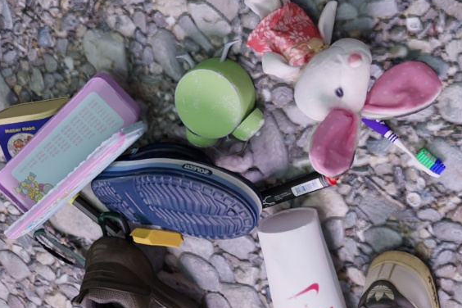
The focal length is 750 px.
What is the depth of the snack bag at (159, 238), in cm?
92.5
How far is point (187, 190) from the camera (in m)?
0.817
